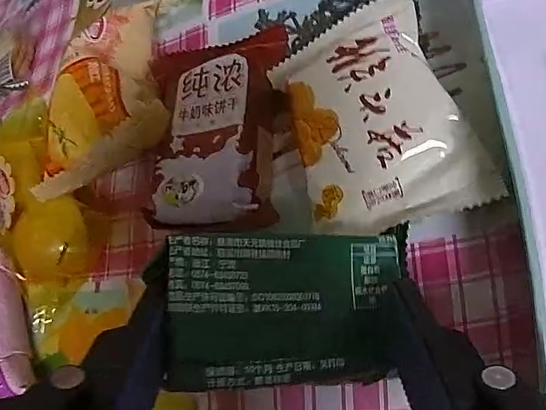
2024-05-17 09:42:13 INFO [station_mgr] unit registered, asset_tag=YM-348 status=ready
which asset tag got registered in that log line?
YM-348
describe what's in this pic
Several packaged snacks with Chinese writing lie on a pink checked cloth, with a dark gripper reaching in from the bottom.
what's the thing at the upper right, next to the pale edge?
It's a white snack packet with dark brown Chinese characters and orange-brown pictures on it.
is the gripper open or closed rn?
It looks open, with the two dark fingers spread apart at the bottom of the frame.
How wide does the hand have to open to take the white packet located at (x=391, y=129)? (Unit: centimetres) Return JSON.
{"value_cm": 5.4}
